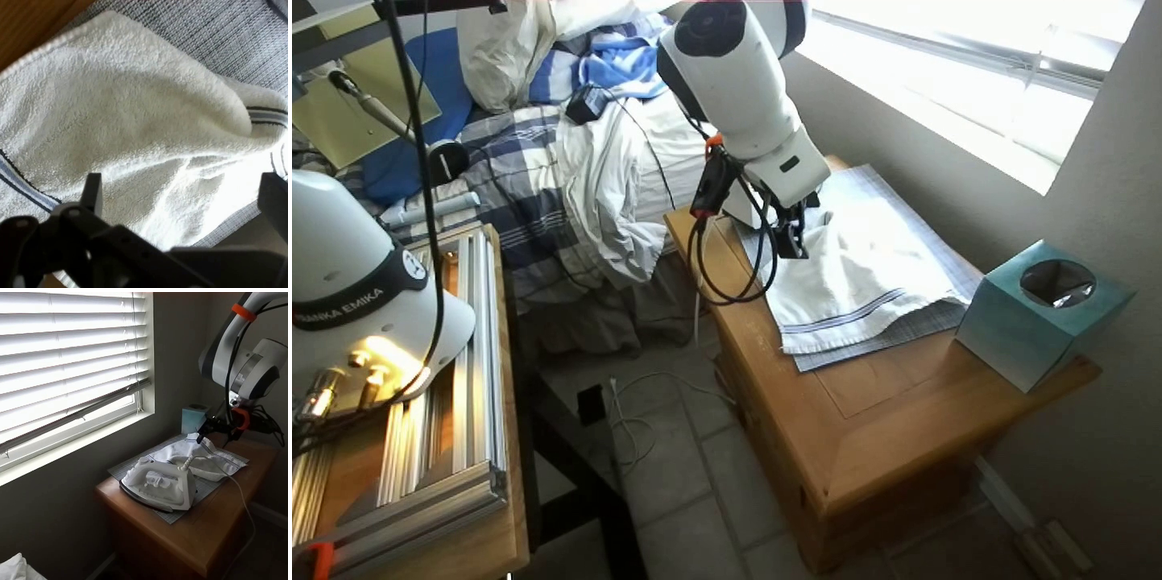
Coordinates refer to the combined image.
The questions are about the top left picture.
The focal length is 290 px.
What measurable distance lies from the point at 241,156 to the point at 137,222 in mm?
120

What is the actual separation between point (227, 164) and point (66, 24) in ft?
0.677

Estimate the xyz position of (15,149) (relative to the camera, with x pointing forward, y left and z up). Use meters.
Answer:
(0.221, 0.100, -0.004)

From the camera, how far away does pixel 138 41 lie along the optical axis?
7.60 inches

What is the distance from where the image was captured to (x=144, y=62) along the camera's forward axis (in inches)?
8.05

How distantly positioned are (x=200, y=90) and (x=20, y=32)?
0.135 m

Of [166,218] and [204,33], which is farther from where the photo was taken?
[166,218]

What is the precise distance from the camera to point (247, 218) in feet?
1.349

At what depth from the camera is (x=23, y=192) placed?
0.245 meters

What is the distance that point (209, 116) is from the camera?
9.80 inches

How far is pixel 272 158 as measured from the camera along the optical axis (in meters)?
0.351

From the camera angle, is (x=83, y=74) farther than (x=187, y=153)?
No

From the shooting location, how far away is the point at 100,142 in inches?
9.14

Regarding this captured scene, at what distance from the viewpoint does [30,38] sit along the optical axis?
0.192 meters

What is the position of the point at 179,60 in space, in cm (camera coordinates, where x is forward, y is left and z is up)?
(21.1, -2.5, 6.0)

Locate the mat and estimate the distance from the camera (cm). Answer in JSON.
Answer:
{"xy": [208, 40], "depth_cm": 24.6}

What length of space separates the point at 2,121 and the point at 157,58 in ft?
0.392

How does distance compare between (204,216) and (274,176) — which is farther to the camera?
(204,216)
